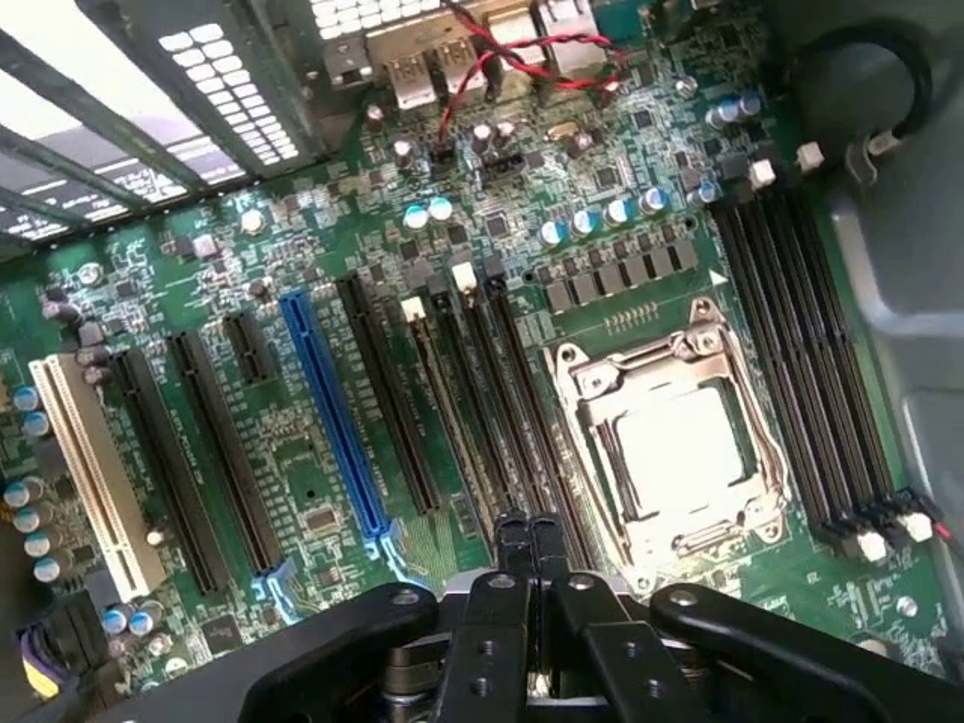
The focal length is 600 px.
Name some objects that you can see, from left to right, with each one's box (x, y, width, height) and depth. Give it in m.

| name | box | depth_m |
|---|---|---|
| green motherboard | [0, 2, 946, 689] | 0.224 |
| blue capacitor | [12, 386, 29, 27] | 0.198 |
| blue capacitor | [23, 411, 28, 27] | 0.198 |
| white PCI slot | [29, 354, 137, 247] | 0.195 |
| black PCIe slot | [110, 349, 119, 246] | 0.205 |
| black PCIe slot | [167, 331, 115, 244] | 0.203 |
| black RAM slot | [223, 312, 54, 72] | 0.203 |
| blue PCIe slot | [280, 291, 110, 250] | 0.208 |
| black PCIe slot | [336, 273, 104, 242] | 0.209 |
| black PCIe slot | [410, 318, 86, 235] | 0.221 |
| black PCIe slot | [431, 292, 87, 220] | 0.220 |
| black PCIe slot | [459, 291, 92, 224] | 0.220 |
| black PCIe slot | [485, 276, 107, 293] | 0.222 |
| blue capacitor | [639, 187, 31, 28] | 0.218 |
| black PCIe slot | [712, 205, 130, 339] | 0.230 |
| black PCIe slot | [738, 199, 118, 325] | 0.233 |
| black PCIe slot | [759, 194, 116, 321] | 0.229 |
| black PCIe slot | [785, 190, 110, 313] | 0.234 |
| black cable | [789, 24, 145, 116] | 0.182 |

